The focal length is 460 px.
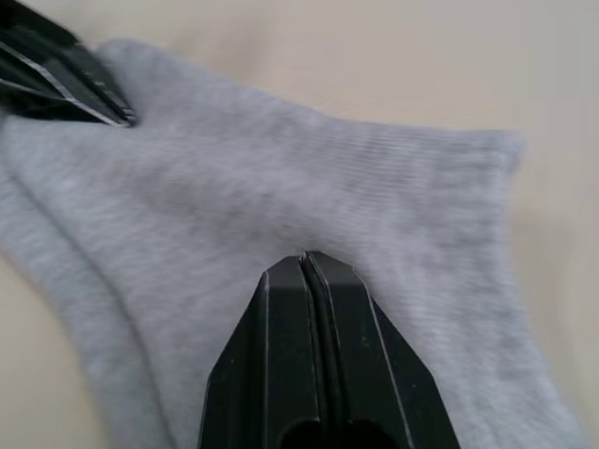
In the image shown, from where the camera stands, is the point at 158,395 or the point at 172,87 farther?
the point at 172,87

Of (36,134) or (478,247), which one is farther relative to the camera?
(36,134)

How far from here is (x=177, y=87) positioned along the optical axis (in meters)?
0.147

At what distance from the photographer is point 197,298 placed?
0.328ft

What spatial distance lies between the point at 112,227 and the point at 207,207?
2.9 cm

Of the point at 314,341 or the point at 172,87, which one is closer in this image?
the point at 314,341

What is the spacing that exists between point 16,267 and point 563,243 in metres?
0.142

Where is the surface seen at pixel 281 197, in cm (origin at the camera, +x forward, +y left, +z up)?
(10.6, 0.4, 0.6)

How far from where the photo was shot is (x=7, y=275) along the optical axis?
12.6 cm

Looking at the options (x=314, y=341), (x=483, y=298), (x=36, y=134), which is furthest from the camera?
(x=36, y=134)

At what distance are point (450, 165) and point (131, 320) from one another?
8.2 cm

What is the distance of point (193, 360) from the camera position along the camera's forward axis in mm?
91

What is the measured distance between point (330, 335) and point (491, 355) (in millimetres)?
37

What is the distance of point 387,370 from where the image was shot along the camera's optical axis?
63mm

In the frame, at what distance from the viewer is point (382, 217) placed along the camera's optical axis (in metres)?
0.102

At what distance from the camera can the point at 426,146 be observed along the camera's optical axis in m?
0.111

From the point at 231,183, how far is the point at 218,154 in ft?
0.053

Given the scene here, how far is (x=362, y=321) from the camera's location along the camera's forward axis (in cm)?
7.0

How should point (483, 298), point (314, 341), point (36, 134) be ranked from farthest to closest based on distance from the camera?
point (36, 134) > point (483, 298) > point (314, 341)

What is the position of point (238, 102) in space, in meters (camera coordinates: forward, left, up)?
(0.140, 0.019, 0.038)

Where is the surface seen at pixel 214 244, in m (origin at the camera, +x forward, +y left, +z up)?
(0.107, 0.020, -0.005)

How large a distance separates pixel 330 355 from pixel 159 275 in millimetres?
57

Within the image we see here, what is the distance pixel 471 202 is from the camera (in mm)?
101
